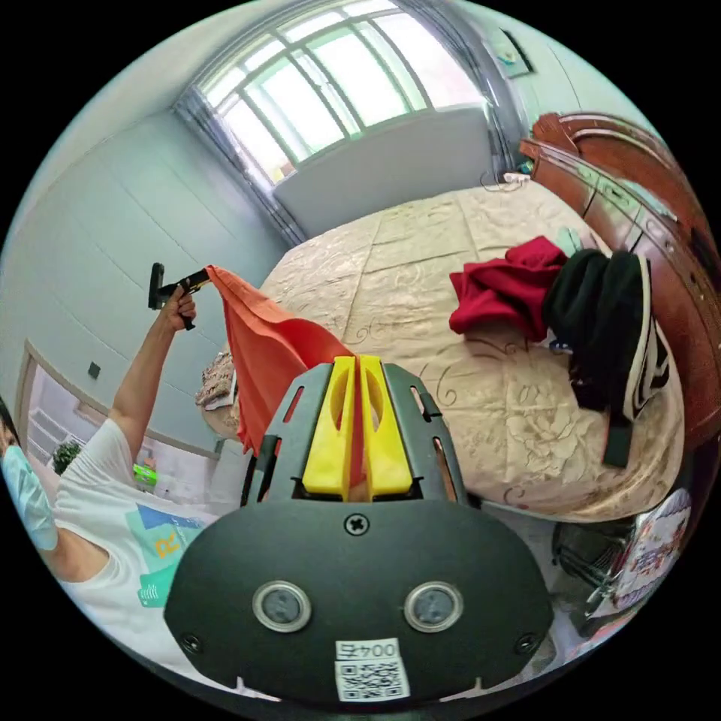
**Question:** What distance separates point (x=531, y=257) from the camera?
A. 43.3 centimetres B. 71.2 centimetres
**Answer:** A. 43.3 centimetres

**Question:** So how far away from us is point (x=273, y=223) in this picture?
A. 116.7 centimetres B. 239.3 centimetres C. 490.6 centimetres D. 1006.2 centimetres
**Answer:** B. 239.3 centimetres

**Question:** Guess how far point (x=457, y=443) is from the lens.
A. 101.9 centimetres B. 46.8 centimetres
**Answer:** B. 46.8 centimetres

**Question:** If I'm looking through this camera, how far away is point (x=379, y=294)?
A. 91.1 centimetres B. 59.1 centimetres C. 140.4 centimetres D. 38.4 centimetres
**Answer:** A. 91.1 centimetres

